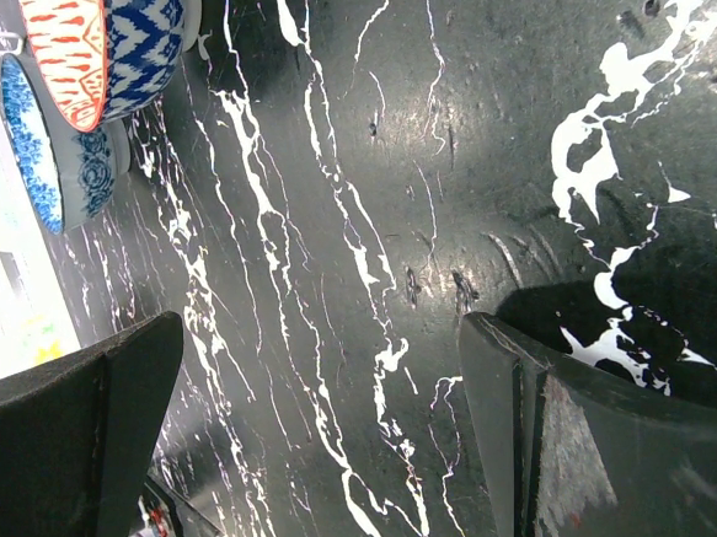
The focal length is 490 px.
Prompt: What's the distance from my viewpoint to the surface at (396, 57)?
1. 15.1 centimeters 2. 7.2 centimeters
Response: 1.

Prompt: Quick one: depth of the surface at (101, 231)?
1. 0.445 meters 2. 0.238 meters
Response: 1.

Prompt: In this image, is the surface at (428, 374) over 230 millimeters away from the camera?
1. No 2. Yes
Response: 1.

